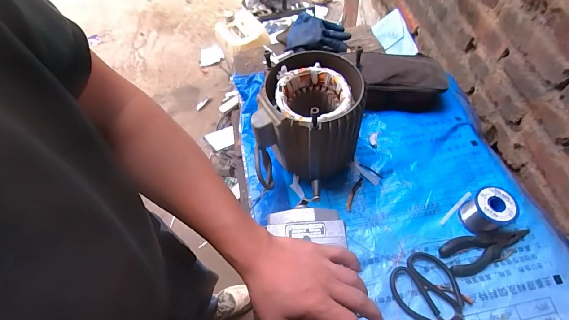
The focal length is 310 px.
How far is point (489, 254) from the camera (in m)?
0.489
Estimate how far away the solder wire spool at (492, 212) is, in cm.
50.6
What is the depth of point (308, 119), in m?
0.470
